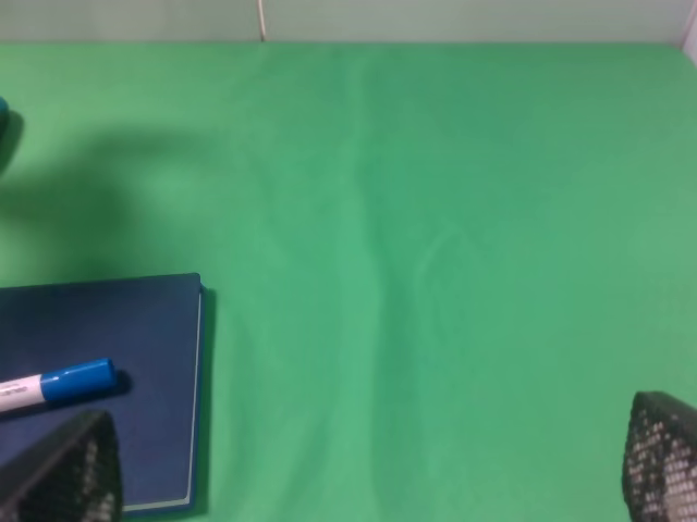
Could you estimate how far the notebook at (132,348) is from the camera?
about 42.8 centimetres
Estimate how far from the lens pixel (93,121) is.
about 61.2 centimetres
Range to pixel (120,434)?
about 38.3 centimetres
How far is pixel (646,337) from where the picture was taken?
about 44.7 centimetres
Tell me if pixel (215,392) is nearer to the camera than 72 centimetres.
yes
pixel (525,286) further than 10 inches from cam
yes
